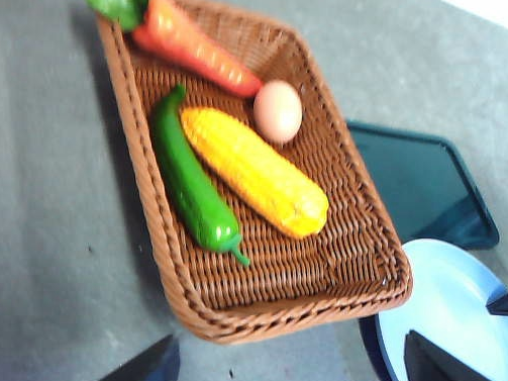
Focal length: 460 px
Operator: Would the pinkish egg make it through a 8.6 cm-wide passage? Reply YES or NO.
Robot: YES
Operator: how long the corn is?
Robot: 14.4 cm
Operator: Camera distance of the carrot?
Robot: 37.1 cm
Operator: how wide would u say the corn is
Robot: 4.4 cm
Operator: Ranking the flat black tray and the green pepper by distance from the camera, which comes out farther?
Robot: The flat black tray
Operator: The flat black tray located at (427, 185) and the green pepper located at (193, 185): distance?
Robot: 32.8 cm
